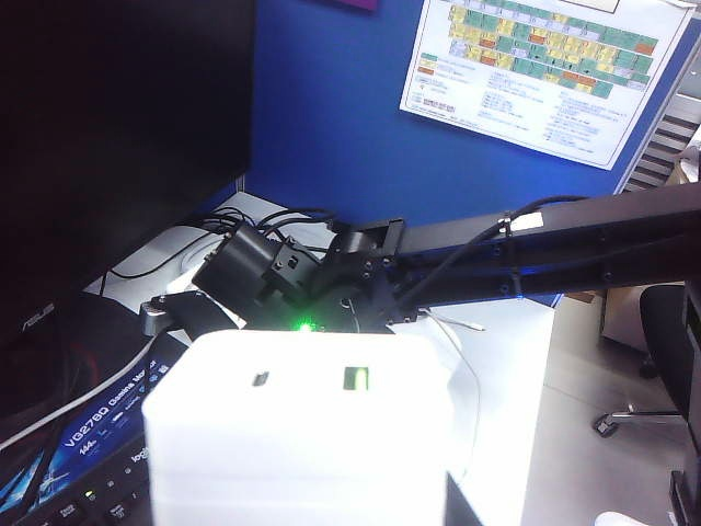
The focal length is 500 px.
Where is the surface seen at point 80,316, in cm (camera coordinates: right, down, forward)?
(-31.4, 5.8, 56.3)

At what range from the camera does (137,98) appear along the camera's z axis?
38.9 centimetres

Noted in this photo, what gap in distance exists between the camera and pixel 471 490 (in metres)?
0.54

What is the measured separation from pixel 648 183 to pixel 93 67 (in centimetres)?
200.3

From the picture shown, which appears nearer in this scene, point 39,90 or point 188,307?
point 39,90

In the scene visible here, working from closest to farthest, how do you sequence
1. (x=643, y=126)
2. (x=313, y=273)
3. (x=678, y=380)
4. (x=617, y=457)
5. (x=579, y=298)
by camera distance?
(x=313, y=273) < (x=643, y=126) < (x=678, y=380) < (x=617, y=457) < (x=579, y=298)

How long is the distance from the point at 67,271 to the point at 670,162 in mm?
1995

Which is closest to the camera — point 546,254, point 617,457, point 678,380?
point 546,254

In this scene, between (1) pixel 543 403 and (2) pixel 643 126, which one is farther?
(1) pixel 543 403

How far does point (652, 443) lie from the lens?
1.57 m

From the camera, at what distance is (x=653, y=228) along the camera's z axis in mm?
273

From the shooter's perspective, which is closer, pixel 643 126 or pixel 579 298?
pixel 643 126

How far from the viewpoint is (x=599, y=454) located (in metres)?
1.51

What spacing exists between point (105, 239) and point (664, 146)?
76.38 inches

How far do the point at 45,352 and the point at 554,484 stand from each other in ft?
4.45

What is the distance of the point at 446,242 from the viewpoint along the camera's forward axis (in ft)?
1.02

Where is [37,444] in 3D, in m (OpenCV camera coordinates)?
(-0.287, 0.160, 0.443)

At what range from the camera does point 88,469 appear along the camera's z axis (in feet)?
1.43

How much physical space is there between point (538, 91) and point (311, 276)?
1.435ft

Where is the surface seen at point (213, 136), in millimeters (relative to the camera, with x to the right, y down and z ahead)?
(-149, -130, 506)

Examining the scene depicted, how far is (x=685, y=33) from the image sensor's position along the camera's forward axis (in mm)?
545

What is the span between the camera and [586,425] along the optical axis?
1.58 m

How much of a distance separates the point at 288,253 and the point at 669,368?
126.2cm
